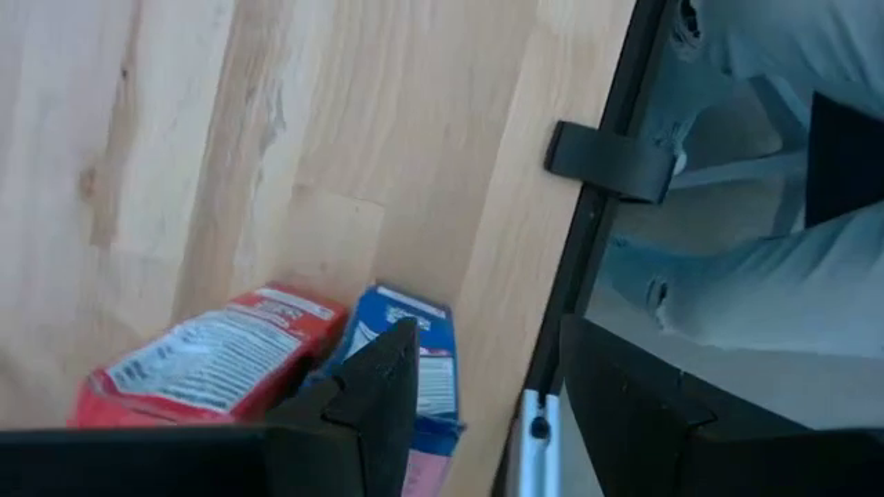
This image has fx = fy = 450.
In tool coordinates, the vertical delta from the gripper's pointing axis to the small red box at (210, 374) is 2.7 cm down.
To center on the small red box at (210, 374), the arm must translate left.
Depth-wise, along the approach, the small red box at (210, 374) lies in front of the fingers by 1.9 cm.
